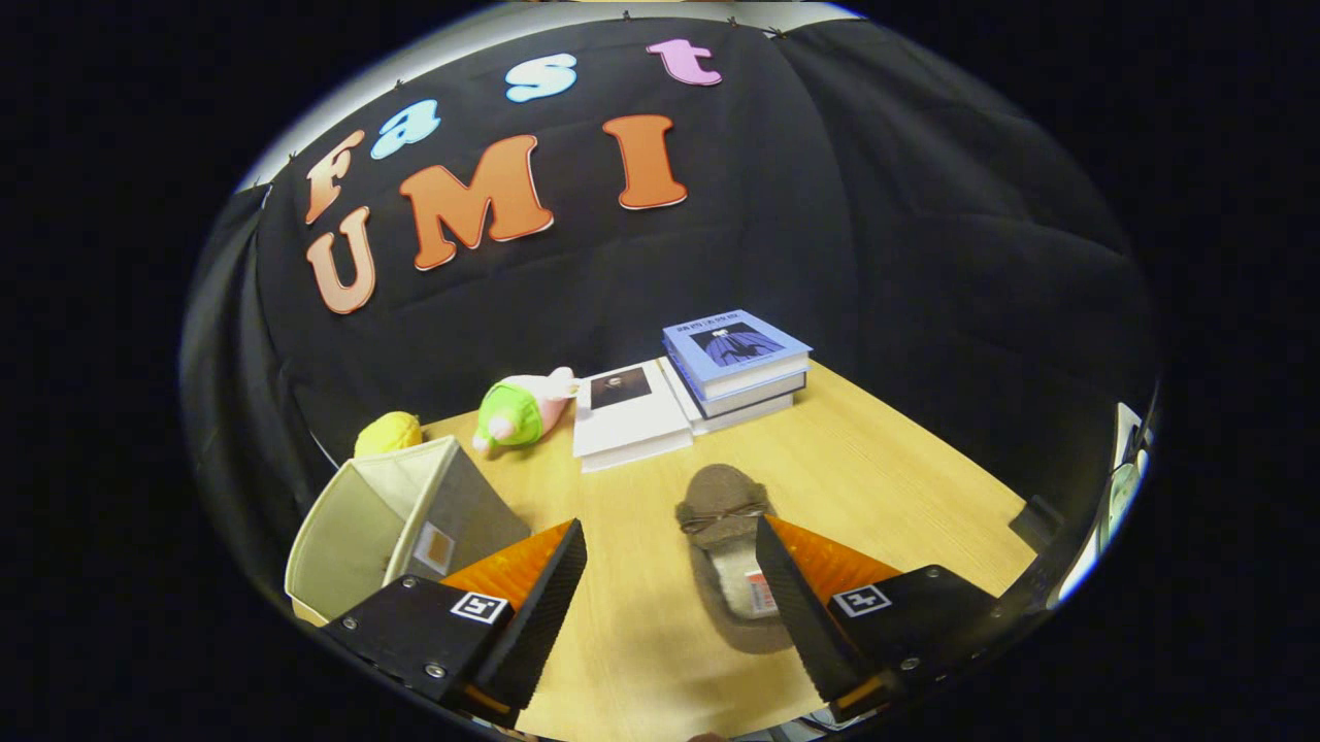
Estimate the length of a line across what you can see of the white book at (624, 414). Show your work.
Real size ≈ 15.9 cm
Edges: (575, 428), (678, 401)
Apparent size = sqrt((678 - 575)^2 + (428 - 401)^2) = 106 px
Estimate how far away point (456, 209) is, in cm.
56.0
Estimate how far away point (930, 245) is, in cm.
54.5
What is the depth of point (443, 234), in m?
0.579
